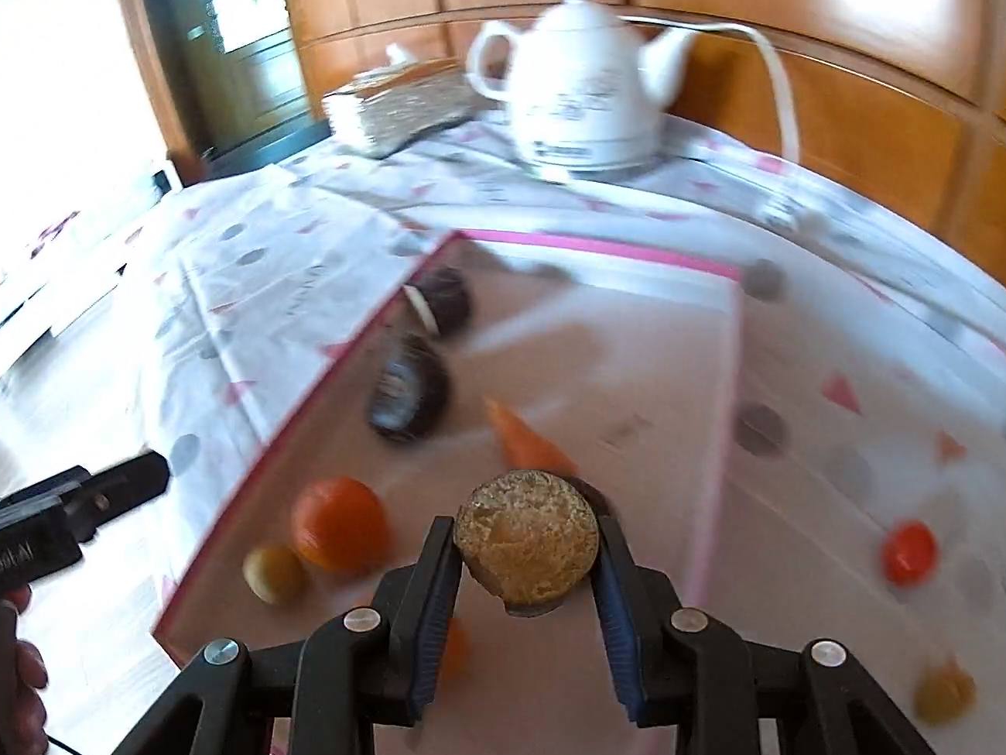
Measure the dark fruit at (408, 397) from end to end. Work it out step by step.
Physical size: about 4.6 cm
Edges: (388, 438), (433, 349)
Size in the image = sqrt((433 - 388)^2 + (438 - 349)^2) = 100 px
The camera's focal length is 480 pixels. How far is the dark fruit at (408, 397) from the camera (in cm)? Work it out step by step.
Depth = focal length * physical size / size in the image = 480 * 4.6 / 100 = 22.1 cm
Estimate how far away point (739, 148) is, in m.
0.387
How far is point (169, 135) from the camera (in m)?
1.639
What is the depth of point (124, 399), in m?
0.315
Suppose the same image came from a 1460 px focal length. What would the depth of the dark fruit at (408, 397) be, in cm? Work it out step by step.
Depth = focal length * physical size / size in the image = 1460 * 4.6 / 100 = 67.2 cm
